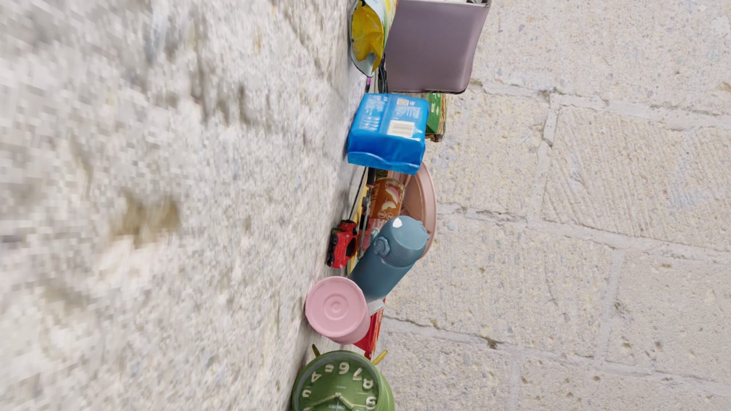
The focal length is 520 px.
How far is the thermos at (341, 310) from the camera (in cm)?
64.8
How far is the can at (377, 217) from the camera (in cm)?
88.9
